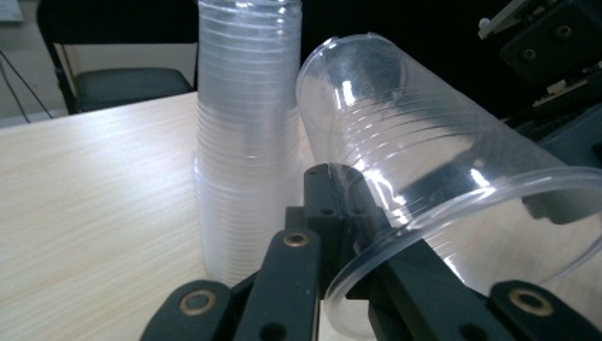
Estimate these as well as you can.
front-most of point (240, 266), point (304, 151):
Point (240, 266)
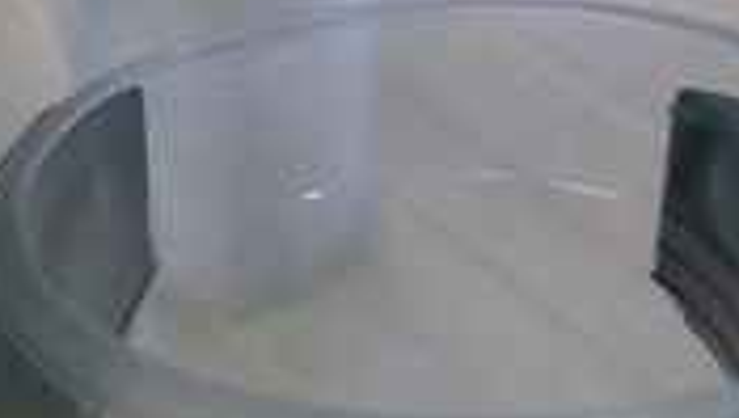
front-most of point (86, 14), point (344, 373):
Point (86, 14)
